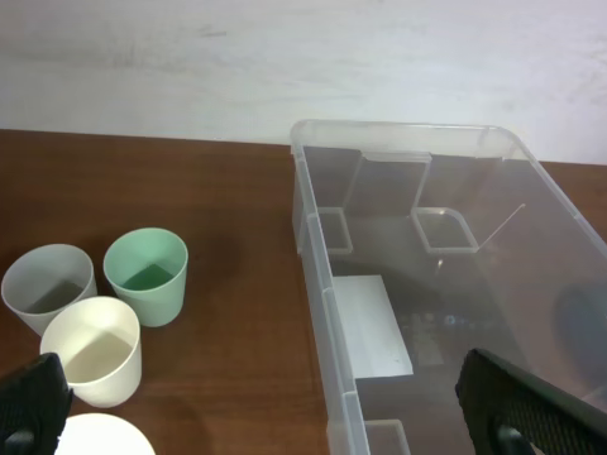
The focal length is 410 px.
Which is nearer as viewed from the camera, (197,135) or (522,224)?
(522,224)

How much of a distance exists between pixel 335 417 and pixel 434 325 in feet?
0.591

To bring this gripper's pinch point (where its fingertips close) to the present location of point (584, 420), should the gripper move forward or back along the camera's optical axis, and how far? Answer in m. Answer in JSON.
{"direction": "back", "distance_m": 0.029}

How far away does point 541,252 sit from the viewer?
1.532ft

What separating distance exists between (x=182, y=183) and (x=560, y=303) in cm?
47.3

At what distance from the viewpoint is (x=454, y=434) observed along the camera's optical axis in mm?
394

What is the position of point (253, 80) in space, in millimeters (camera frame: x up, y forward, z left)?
(211, 584, 73)

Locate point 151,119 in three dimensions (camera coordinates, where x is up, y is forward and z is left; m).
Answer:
(0.166, 0.610, 0.234)

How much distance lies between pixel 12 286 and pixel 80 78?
345 millimetres

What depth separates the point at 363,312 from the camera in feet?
1.540

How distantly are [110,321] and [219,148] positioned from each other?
0.353 metres

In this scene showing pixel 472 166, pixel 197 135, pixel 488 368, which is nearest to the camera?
pixel 488 368

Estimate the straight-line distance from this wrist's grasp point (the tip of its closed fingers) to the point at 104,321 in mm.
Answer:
315

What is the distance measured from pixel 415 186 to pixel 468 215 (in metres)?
0.090

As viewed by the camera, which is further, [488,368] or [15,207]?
[15,207]

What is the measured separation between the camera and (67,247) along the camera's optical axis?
0.369 m

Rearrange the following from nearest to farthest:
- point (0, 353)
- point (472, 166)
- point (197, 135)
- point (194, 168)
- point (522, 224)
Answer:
point (0, 353) → point (522, 224) → point (472, 166) → point (194, 168) → point (197, 135)

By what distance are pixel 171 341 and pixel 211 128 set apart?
352 millimetres

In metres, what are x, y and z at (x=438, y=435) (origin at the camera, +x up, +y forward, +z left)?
(-0.193, 0.390, -0.124)

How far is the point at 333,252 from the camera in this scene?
52.4cm

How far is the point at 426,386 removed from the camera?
421mm

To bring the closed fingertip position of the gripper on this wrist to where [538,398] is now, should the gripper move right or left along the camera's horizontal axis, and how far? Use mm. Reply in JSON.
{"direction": "right", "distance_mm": 50}

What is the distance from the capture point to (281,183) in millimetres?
600

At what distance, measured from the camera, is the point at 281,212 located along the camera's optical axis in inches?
22.01

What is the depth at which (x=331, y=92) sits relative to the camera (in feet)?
2.004

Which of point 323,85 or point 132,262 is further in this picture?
point 323,85

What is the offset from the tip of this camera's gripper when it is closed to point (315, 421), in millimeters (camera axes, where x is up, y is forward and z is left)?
(-145, 285, -20)
